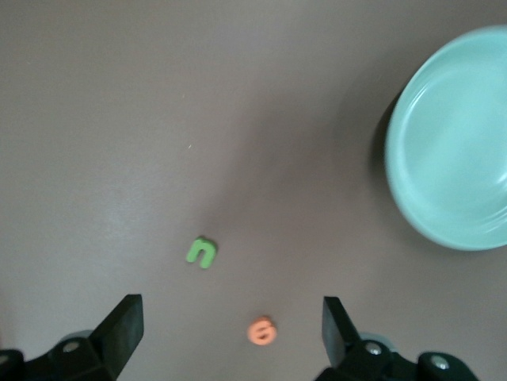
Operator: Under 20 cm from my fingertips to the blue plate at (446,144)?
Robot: no
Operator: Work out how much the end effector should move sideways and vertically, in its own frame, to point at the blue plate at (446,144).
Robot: 19.7 cm to the right, 8.9 cm up
